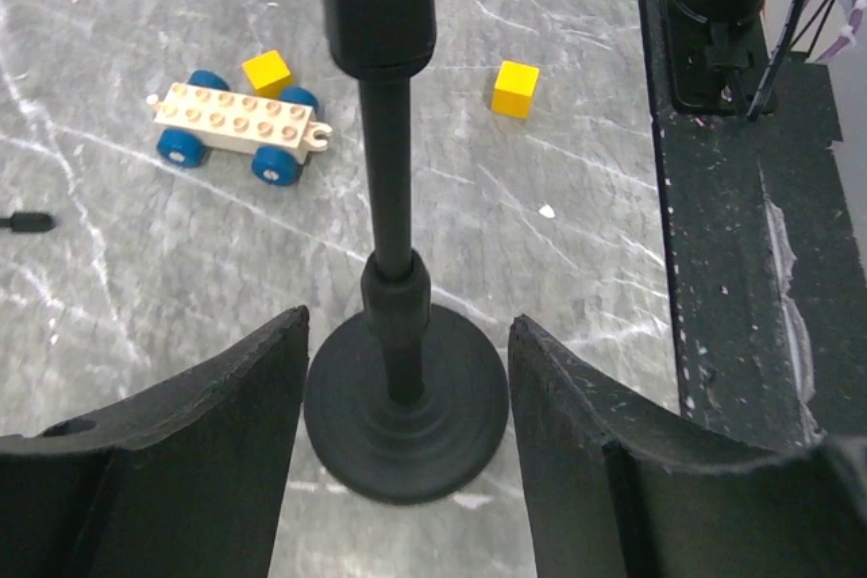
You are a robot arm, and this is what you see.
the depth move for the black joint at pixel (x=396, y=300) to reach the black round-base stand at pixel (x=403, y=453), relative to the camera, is farther
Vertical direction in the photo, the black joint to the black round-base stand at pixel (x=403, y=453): down.
